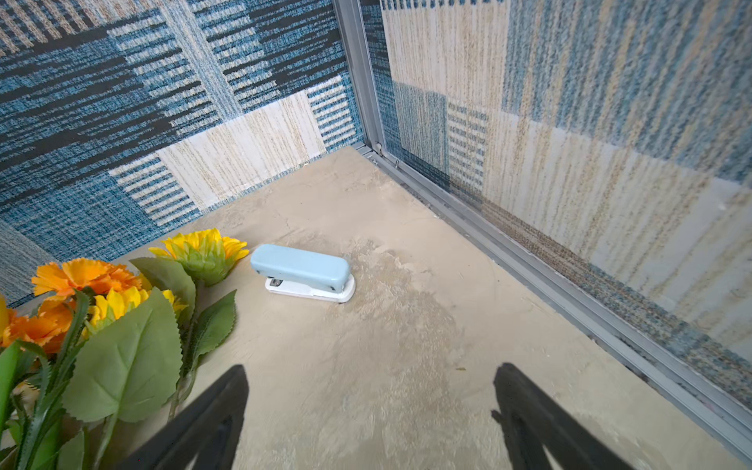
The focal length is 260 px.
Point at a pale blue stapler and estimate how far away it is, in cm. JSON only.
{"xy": [304, 273], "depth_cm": 26.0}
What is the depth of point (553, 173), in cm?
24.7
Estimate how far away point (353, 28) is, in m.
0.419
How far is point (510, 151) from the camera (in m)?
0.279
